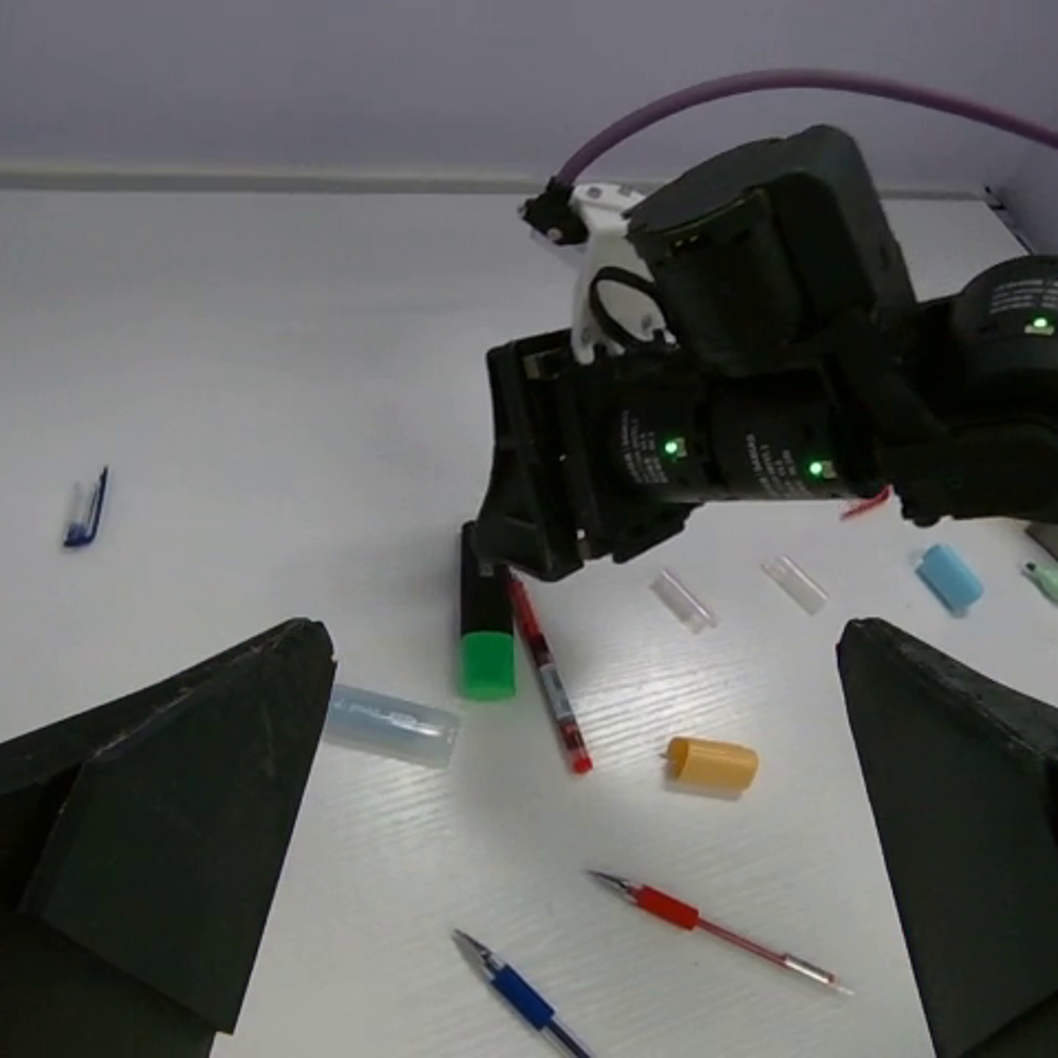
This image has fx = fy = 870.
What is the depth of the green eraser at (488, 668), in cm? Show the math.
Real size ≈ 3.4 cm
Opposite edges: (488, 631), (488, 699)
Size in pixels = 699 - 631 = 68 px
Depth = focal length · real size / size in pixels = 870 · 3.4 / 68 = 43.5 cm
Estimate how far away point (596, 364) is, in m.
0.331
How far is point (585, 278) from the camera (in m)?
0.328
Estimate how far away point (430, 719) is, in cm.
40.8
